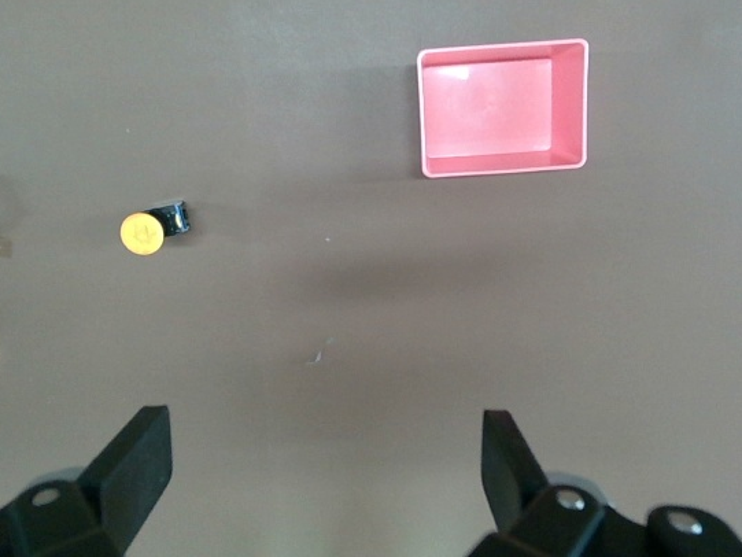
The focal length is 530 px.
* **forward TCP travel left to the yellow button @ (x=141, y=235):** 0.320 m
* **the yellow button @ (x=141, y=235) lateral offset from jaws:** Left 0.189 m
